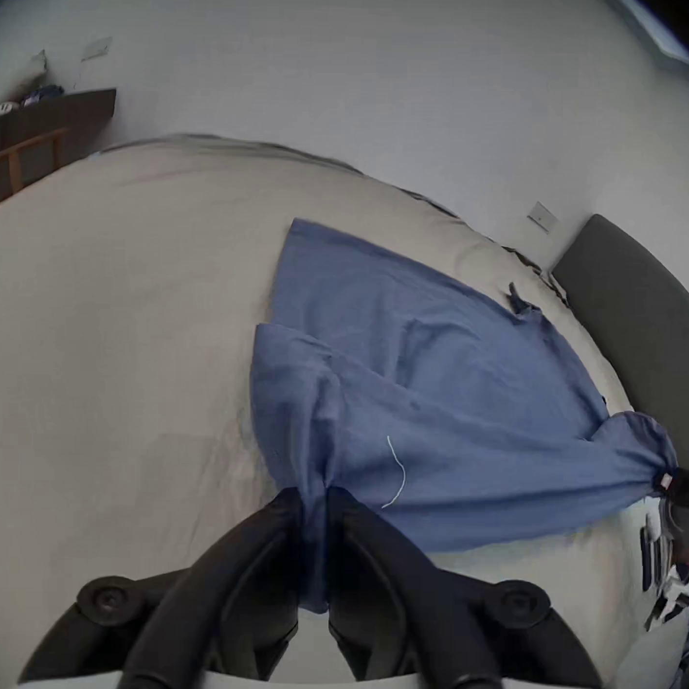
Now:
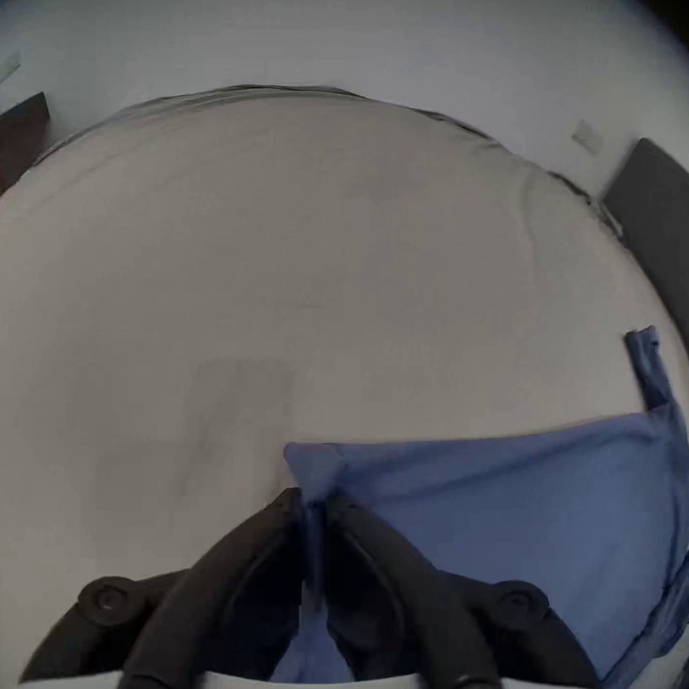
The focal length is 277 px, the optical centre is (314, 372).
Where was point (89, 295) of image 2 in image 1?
[237, 270]
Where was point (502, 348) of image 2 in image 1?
[429, 326]
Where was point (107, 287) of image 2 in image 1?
[247, 270]
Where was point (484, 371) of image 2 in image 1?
[419, 330]
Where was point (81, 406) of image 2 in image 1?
[237, 304]
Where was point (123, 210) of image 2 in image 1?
[246, 245]
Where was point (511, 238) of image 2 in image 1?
[439, 288]
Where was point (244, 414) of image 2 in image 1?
[316, 319]
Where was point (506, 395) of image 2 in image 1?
[433, 342]
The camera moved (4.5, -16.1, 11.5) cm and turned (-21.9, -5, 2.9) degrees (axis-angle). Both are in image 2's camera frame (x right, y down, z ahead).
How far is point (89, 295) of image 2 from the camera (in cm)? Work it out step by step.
Match in image 1: (237, 270)
Lens distortion: too large to triangulate
Depth ≈ 10.6 cm
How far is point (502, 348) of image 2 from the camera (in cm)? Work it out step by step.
Match in image 1: (429, 326)
Lens distortion: too large to triangulate
Depth ≈ 14.3 cm
